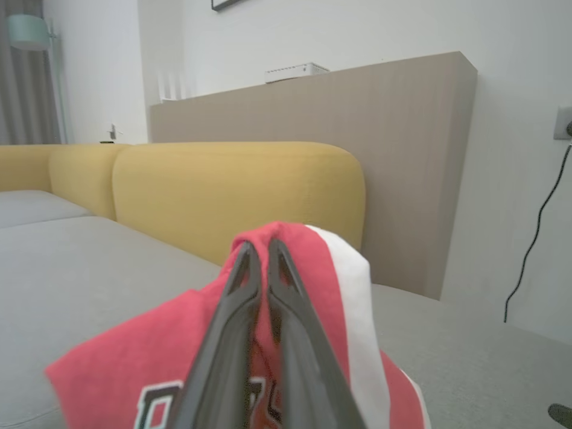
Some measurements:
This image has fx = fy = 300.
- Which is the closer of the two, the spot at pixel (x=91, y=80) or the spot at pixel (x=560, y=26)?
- The spot at pixel (x=560, y=26).
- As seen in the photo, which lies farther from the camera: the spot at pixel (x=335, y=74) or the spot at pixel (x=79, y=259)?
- The spot at pixel (x=335, y=74).
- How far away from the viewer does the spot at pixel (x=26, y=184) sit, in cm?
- About 198.8 cm.
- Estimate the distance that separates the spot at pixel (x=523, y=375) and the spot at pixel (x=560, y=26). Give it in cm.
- About 88.7 cm.
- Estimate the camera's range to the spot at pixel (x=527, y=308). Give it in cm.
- About 90.3 cm.
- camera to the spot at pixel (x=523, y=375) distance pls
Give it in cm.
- About 39.9 cm.
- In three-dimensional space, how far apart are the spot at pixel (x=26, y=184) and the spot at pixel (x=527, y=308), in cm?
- About 288.4 cm.
